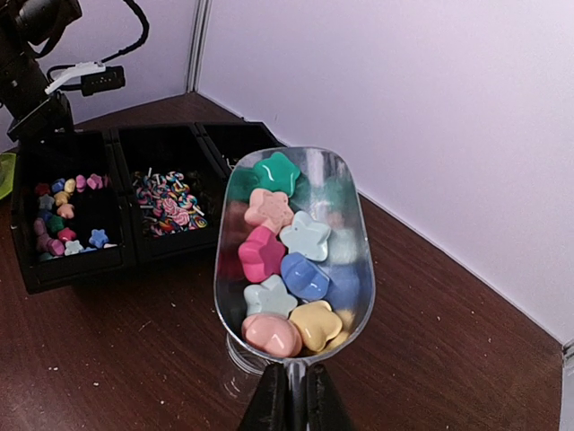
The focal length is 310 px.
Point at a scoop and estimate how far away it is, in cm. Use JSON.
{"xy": [326, 192], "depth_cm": 13.9}
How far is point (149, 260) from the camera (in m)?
0.282
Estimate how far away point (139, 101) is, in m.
0.706
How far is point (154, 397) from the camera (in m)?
0.244
